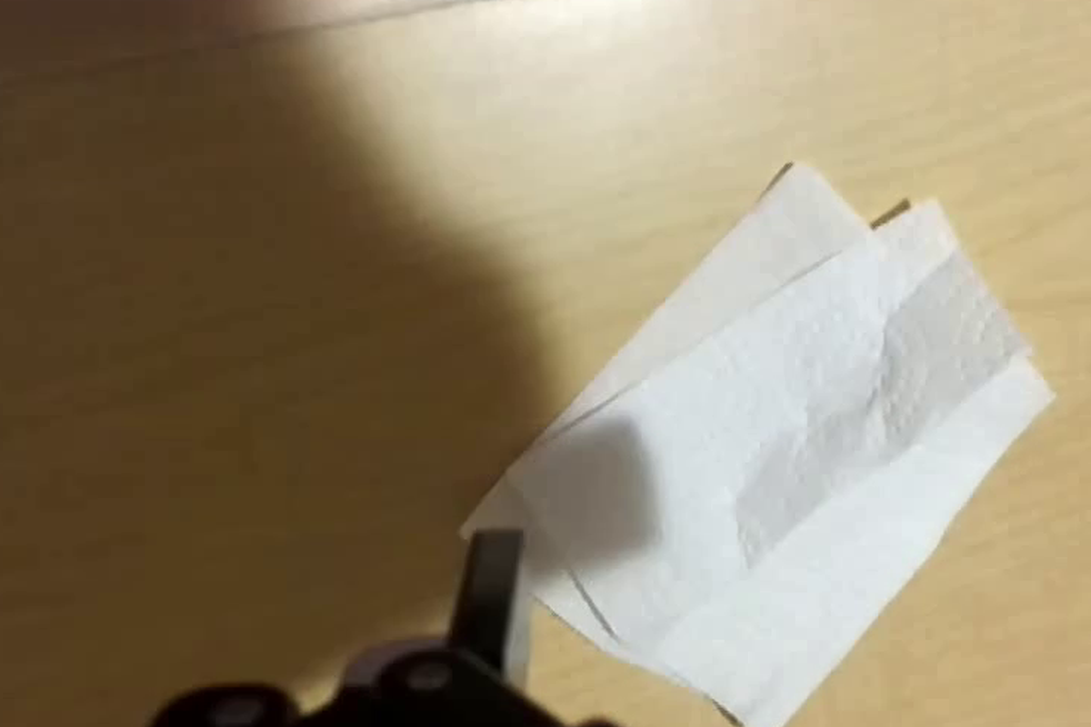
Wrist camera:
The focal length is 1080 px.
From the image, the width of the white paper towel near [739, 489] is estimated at 168 millimetres.
